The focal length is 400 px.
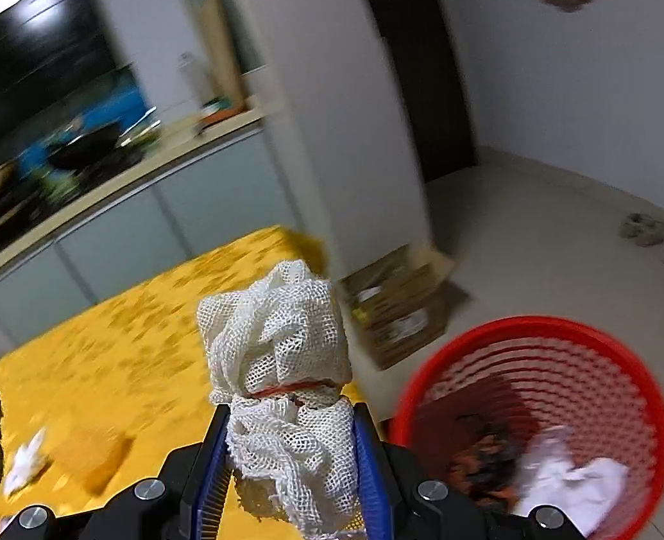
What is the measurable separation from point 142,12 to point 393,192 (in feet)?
4.306

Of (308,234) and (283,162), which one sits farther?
(308,234)

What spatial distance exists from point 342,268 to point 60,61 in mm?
1378

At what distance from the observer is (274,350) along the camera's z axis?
10.3 centimetres

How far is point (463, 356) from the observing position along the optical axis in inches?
11.97

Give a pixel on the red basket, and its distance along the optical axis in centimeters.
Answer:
[552, 348], 29.4 centimeters

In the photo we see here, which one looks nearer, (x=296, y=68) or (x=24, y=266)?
(x=296, y=68)

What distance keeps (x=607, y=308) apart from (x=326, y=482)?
1.377m

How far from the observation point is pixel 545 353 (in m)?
0.300

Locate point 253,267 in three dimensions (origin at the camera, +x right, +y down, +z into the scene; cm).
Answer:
(-10.0, -0.4, 50.2)

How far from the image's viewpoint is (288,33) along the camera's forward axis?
854 mm

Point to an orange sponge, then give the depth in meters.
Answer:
(97, 451), 0.268 meters

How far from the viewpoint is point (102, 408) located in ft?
1.132

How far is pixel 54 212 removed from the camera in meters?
1.031

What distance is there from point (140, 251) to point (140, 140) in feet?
2.050

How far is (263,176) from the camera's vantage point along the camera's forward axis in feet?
4.107

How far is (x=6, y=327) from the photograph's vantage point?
100.7 centimetres

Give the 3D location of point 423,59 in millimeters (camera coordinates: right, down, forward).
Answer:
(532, -1195, 1966)

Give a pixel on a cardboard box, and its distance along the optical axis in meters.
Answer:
[398,297], 1.104 meters
